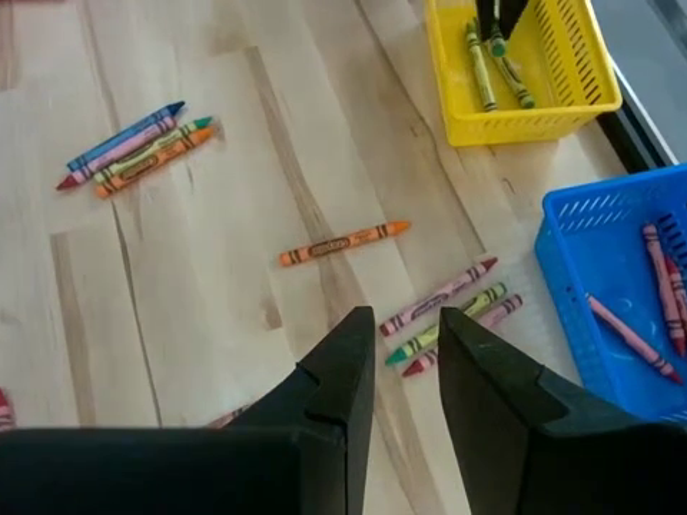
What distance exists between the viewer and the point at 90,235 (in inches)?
12.70

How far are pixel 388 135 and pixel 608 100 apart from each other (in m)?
0.149

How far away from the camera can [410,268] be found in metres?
0.311

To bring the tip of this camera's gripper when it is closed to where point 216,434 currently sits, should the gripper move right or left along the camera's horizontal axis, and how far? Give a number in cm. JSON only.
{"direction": "left", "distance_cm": 2.7}

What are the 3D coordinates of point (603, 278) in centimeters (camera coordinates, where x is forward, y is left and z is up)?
(30.3, -17.5, -1.4)

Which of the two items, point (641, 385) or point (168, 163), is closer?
point (641, 385)

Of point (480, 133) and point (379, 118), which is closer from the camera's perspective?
point (480, 133)

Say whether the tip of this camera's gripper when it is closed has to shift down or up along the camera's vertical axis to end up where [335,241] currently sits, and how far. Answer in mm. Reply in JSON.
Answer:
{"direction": "up", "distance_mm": 29}

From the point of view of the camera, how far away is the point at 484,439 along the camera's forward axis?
76 mm

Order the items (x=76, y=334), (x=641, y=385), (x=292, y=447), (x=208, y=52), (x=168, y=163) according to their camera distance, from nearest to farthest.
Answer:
(x=292, y=447) → (x=641, y=385) → (x=76, y=334) → (x=168, y=163) → (x=208, y=52)

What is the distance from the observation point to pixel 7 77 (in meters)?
0.364

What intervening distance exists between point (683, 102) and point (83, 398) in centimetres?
165.6

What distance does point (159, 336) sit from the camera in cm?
30.0

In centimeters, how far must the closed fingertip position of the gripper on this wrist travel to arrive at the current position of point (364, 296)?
19.7

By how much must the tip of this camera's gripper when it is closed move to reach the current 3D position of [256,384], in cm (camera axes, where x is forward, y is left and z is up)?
(18.1, 7.0, -6.0)

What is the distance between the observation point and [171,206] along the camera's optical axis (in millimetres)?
328

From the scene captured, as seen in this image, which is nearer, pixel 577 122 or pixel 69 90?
pixel 577 122

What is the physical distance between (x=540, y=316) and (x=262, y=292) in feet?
0.599

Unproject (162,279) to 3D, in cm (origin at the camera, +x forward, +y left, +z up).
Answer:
(31.2, 11.8, -1.4)

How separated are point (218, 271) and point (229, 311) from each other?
29mm

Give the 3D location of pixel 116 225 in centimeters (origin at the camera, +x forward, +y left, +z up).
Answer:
(32.5, 15.4, 2.2)

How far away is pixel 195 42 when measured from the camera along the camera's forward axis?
372mm

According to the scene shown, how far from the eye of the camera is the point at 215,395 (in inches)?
11.35

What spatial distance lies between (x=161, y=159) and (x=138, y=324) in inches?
4.55

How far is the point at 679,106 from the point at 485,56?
1.339 meters

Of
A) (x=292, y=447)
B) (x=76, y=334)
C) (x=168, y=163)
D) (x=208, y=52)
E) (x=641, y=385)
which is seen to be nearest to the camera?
(x=292, y=447)

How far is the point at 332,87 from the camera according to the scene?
0.357 metres
